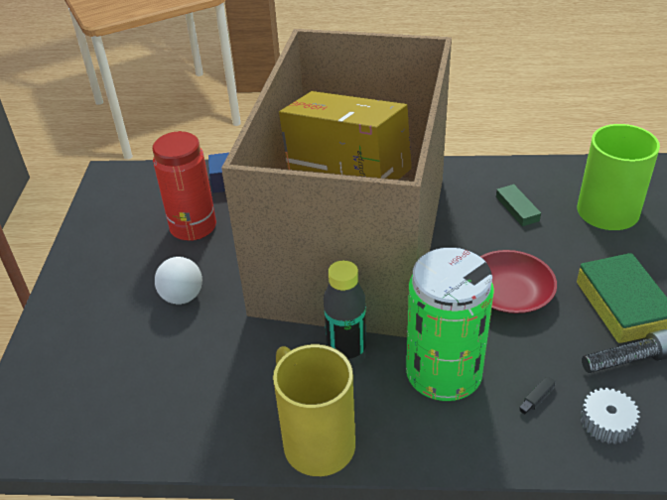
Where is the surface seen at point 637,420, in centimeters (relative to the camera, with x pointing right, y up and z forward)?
(30.3, -16.9, 78.8)

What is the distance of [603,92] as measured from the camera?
2.690m

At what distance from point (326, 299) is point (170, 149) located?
0.294 m

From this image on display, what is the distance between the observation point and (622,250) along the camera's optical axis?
0.993 metres

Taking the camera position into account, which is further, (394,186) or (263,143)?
(263,143)

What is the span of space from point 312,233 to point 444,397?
0.722 ft

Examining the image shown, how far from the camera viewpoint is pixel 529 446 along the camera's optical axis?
790 millimetres

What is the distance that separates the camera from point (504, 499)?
2.514 feet

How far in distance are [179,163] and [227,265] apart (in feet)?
0.477

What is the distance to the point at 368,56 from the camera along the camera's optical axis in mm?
999

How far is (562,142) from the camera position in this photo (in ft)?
8.168

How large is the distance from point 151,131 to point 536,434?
209.8 cm

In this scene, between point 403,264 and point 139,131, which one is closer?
point 403,264

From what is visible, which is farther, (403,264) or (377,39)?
(377,39)

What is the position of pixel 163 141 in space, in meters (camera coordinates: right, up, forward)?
(-0.212, 0.135, 0.972)

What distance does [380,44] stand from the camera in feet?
3.230

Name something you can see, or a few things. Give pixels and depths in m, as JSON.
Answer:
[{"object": "ball", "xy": [178, 280], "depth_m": 0.917}, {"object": "block", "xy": [518, 205], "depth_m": 1.044}, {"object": "gear", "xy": [609, 416], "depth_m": 0.788}, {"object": "mug", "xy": [616, 178], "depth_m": 0.968}]

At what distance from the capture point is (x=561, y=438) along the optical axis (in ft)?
2.608
